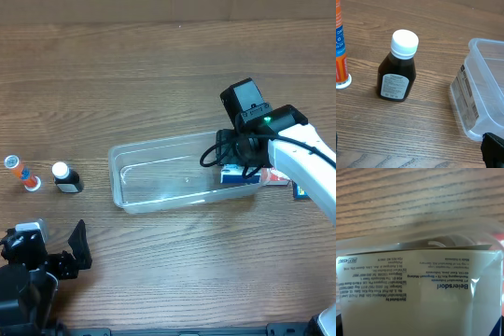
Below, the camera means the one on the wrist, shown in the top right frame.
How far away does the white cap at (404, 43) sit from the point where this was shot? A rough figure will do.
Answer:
About 16 centimetres.
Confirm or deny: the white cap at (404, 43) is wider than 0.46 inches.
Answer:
Yes.
